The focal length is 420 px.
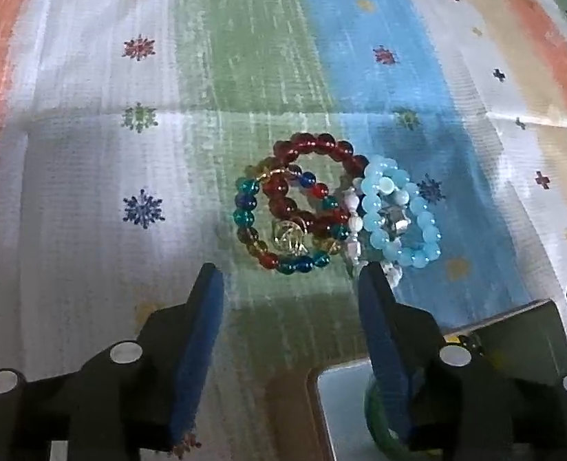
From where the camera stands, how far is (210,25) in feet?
0.907

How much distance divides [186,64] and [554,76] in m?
0.425

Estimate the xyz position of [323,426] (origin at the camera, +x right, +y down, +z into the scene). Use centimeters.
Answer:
(1.4, 7.2, 14.3)

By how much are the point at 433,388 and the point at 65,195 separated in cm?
20.0

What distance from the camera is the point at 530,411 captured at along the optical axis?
2.63 inches

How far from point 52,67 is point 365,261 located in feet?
0.756

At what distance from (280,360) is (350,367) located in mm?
69

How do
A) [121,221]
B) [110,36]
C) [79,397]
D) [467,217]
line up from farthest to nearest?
[467,217] > [110,36] > [121,221] > [79,397]

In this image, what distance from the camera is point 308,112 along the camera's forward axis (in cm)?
27.5

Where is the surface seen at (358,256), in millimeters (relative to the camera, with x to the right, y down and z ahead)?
(44, 16, 246)

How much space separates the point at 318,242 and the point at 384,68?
0.530 feet

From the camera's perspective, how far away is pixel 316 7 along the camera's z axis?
0.316 meters

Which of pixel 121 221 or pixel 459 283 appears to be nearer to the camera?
pixel 121 221

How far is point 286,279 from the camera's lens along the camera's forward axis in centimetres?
23.2

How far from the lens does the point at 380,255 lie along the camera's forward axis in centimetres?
25.4

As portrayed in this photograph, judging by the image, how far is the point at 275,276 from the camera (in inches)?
9.07

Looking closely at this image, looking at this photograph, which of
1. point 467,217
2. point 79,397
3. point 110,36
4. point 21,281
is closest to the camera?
point 79,397

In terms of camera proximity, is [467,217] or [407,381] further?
[467,217]

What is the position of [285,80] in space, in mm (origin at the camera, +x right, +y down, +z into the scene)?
(1, -103, 278)

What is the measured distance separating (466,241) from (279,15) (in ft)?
0.727

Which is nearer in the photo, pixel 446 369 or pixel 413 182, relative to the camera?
pixel 446 369

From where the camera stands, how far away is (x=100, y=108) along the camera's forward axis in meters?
0.229

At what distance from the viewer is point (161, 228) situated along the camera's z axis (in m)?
0.218
